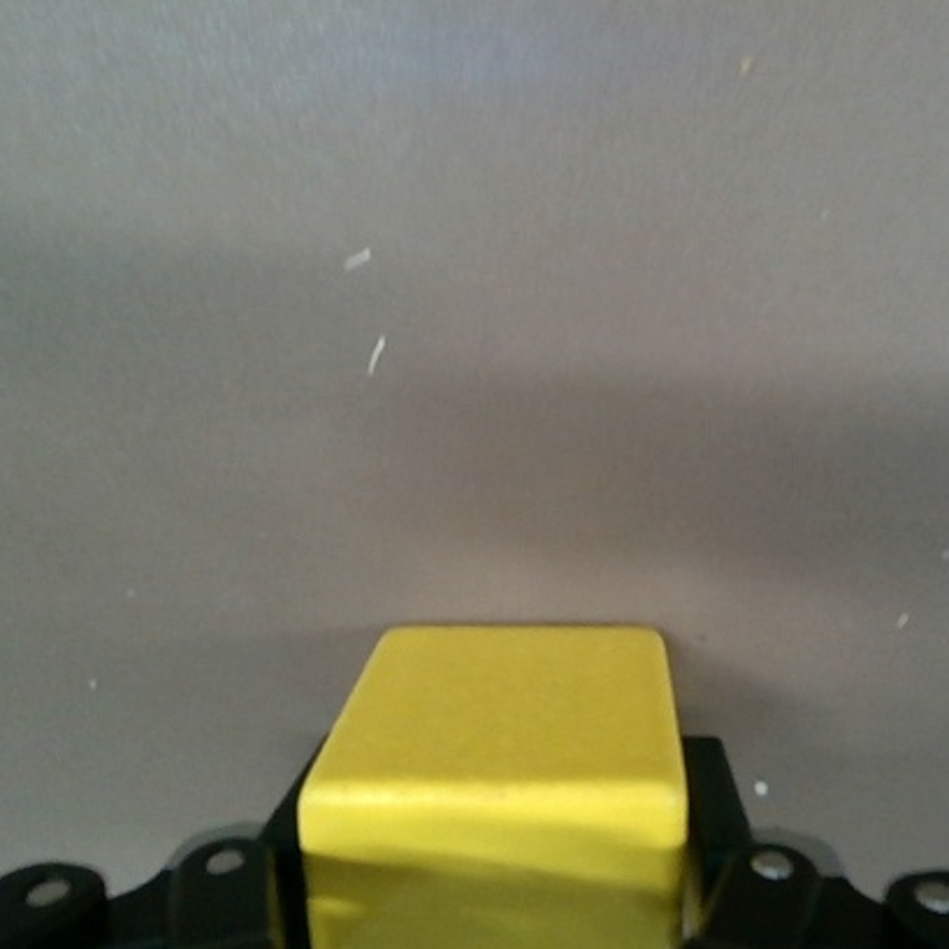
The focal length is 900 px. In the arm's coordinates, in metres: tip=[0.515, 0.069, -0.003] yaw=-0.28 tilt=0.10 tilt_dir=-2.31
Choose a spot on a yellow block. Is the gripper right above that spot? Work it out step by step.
Yellow block: pixel (493, 803)
Going straight down, the gripper lands at: (529, 785)
Offset right in the picture ≈ 0.001 m
Offset up in the picture ≈ 0.025 m
Picture right, in the arm's axes = (cos(yaw), sin(yaw)) = (cos(-0.28), sin(-0.28)) = (0.961, -0.276)
Picture up, in the arm's axes = (-sin(yaw), cos(yaw)) = (0.276, 0.961)
Move = offset right × picture right + offset up × picture up = 0.001 × (0.961, -0.276) + 0.025 × (0.276, 0.961) = (0.008, 0.024) m
Target = tip + move = (0.515, 0.069) + (0.008, 0.024) = (0.523, 0.093) m
Length of the move = √(0.008² + 0.024²) = 0.025 m
Lined up (within 0.02 m)? 0.025 ≥ 0.02, so no
